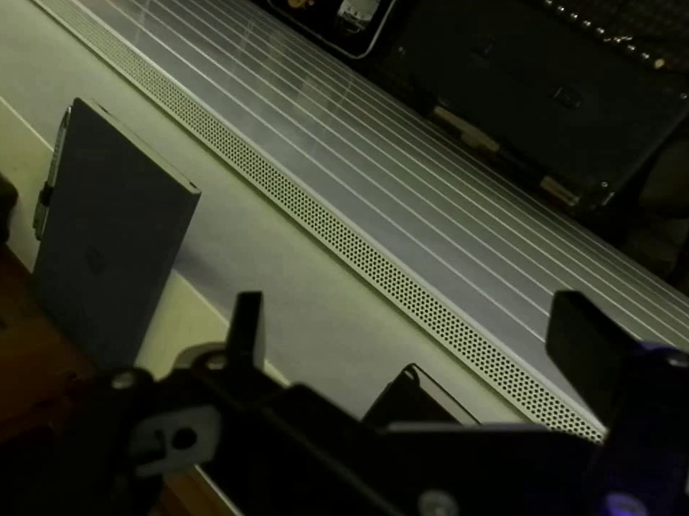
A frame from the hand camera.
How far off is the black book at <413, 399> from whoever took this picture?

Around 28.8 cm

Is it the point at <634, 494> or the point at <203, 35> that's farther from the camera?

The point at <203, 35>

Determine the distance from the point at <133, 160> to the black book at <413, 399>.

Around 26.8 cm

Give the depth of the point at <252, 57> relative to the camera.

Around 89.7 cm

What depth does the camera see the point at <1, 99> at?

Around 48.0 cm

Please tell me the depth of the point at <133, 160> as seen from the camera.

Around 39.0 cm

